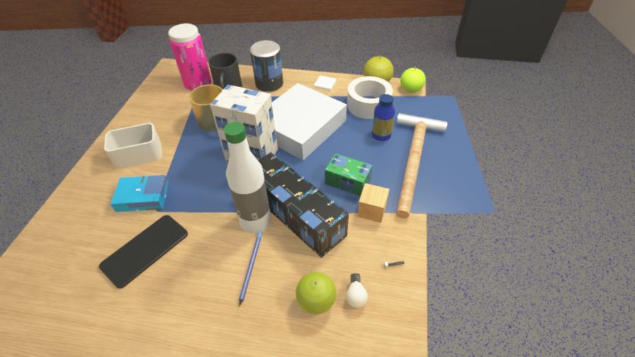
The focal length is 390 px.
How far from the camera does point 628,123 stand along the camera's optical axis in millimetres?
2334

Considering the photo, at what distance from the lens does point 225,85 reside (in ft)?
3.215

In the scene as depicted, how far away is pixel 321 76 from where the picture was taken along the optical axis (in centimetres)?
104.9

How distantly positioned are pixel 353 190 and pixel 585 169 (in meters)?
1.894

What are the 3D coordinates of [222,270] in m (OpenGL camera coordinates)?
(-0.165, -0.160, -0.679)

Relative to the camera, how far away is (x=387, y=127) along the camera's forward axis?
0.860 m

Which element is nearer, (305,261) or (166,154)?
(305,261)

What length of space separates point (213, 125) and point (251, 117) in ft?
0.715

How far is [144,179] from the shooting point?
2.586 feet

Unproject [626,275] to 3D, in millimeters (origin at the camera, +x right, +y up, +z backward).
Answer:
(1326, -416, -1683)

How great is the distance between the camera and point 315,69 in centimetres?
278.3

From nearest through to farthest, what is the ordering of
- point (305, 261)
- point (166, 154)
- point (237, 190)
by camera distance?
point (237, 190) < point (305, 261) < point (166, 154)

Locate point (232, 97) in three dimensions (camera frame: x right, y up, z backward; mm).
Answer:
(-164, 156, -754)

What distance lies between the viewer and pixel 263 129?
0.769 m

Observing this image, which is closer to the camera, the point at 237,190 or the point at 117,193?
the point at 237,190

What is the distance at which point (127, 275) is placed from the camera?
668 millimetres

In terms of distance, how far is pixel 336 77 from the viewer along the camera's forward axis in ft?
3.482

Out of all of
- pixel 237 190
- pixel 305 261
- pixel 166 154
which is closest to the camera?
pixel 237 190

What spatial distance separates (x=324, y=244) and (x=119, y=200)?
16.07 inches

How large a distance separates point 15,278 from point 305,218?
0.512 meters

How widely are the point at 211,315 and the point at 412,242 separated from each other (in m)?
0.366

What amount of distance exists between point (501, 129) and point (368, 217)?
1.898 meters
